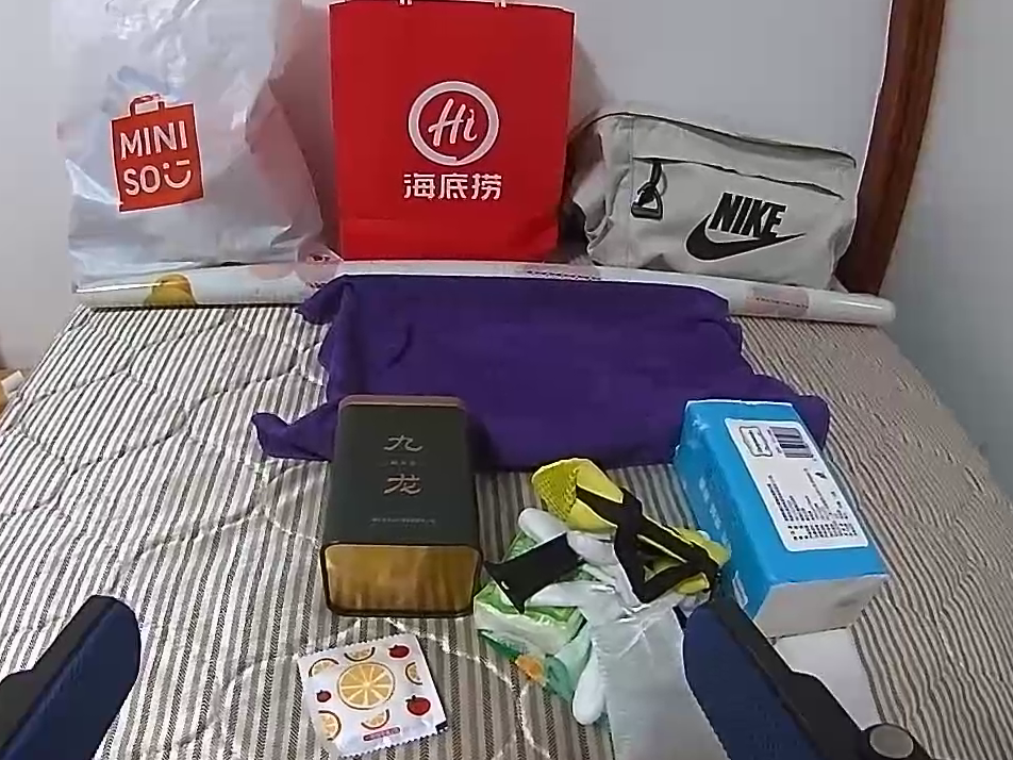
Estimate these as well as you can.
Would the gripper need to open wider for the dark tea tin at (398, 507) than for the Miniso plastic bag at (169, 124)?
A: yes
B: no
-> B: no
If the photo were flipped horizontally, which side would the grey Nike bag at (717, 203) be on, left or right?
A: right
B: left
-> B: left
